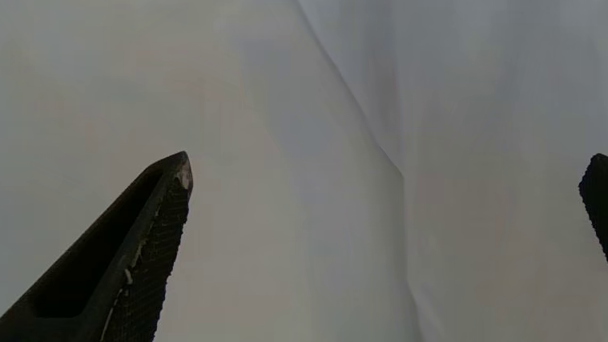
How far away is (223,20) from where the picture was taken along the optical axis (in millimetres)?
218

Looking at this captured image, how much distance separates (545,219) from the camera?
201 mm

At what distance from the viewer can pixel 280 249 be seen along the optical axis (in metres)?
0.213

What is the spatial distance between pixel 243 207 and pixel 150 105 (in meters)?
0.053

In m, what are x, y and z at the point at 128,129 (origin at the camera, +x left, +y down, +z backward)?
(0.067, -0.016, -0.205)

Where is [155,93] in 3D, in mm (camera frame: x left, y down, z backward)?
(58, -31, -210)

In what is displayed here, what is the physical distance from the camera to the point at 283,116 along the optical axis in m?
0.219

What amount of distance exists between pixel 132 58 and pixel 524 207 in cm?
16.4

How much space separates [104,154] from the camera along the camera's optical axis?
0.201 metres

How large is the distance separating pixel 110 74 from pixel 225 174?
0.058 m

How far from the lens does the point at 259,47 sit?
0.219 meters

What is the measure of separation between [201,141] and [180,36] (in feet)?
0.142

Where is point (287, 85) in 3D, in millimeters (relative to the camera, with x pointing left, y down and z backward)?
(7, -36, -219)

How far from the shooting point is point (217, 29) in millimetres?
218

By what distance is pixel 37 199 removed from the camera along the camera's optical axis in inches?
7.66

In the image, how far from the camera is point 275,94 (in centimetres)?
21.8

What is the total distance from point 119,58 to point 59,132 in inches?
1.43
